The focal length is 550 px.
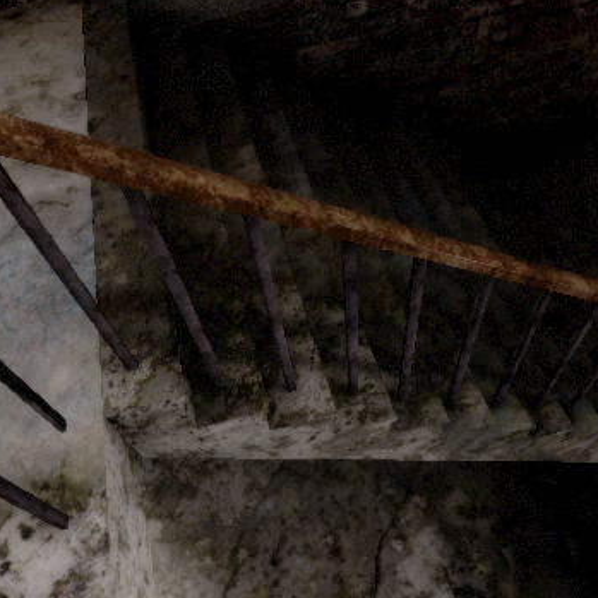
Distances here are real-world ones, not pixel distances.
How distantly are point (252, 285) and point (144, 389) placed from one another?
2.39ft

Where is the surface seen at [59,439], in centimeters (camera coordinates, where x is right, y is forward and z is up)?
(-63, 136, -37)

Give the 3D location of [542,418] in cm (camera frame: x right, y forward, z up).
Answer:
(104, 237, -53)

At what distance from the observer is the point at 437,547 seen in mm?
4295

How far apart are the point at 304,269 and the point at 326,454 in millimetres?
751

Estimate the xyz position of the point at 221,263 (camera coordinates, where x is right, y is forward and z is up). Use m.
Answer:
(-0.28, 1.94, 0.11)

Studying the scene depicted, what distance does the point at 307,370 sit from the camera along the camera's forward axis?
1.80 m

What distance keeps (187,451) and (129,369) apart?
373mm

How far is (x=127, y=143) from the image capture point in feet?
6.79

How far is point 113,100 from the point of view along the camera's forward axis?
2.25 m

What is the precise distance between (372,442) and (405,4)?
258cm

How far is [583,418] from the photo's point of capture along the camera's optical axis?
8.21ft

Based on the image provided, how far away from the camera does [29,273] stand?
1.73 meters

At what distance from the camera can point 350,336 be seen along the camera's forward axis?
159 centimetres

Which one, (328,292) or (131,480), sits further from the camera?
(328,292)

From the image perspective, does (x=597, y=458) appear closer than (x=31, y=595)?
No

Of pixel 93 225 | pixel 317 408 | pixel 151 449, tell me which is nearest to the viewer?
pixel 151 449

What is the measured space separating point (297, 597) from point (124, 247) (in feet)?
11.6

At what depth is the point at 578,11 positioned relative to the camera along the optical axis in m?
3.67

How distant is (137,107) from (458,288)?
5.27ft

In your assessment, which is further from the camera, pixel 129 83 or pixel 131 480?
pixel 129 83

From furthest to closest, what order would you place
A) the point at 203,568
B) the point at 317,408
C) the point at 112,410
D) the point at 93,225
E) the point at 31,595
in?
1. the point at 203,568
2. the point at 93,225
3. the point at 317,408
4. the point at 112,410
5. the point at 31,595

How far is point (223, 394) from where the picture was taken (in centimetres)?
162
